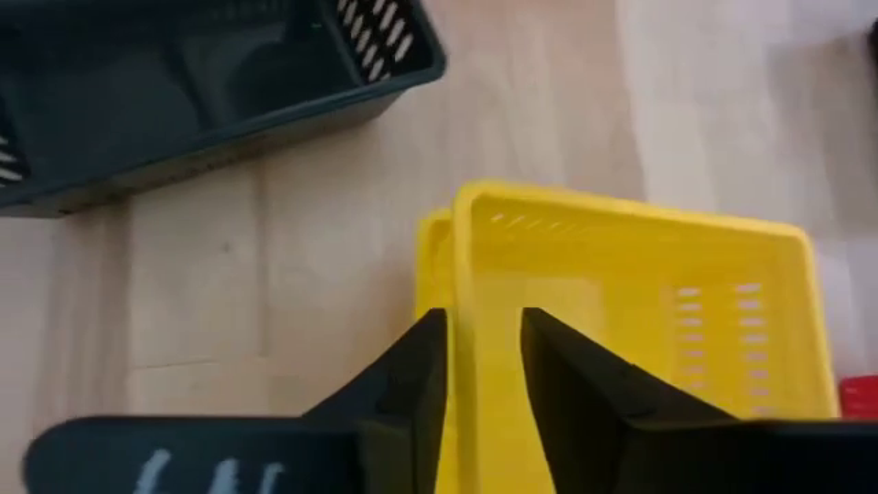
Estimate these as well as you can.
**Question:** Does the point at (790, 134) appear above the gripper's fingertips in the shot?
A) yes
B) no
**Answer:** A)

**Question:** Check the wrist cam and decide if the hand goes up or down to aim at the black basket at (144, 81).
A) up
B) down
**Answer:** A)

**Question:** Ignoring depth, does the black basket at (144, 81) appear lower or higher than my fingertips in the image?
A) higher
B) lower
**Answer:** A)

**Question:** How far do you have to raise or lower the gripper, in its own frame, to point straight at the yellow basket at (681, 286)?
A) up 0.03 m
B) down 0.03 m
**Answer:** B)

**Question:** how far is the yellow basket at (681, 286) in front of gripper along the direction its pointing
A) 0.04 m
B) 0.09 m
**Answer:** B)

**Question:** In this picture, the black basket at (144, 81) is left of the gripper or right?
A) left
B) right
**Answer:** A)

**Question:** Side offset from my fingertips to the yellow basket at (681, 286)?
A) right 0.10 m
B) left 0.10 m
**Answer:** A)

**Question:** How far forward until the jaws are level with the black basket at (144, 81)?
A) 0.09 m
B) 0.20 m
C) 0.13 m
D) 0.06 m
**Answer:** A)

